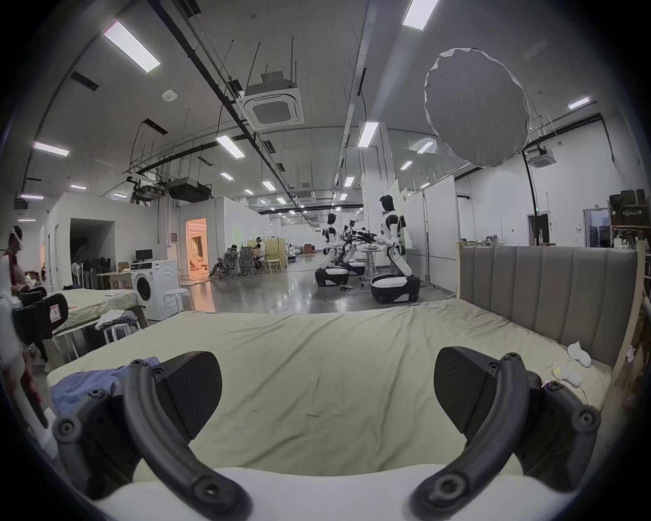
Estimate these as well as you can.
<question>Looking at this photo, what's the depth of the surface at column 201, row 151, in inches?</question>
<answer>243.4 in</answer>
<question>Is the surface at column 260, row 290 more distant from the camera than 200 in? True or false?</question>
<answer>False</answer>
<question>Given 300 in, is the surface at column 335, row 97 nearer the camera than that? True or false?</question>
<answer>True</answer>
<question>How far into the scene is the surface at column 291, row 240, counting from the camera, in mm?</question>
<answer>8711 mm</answer>
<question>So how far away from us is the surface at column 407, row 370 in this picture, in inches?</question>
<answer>19.6 in</answer>
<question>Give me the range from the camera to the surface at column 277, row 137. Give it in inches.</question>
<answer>256.5 in</answer>
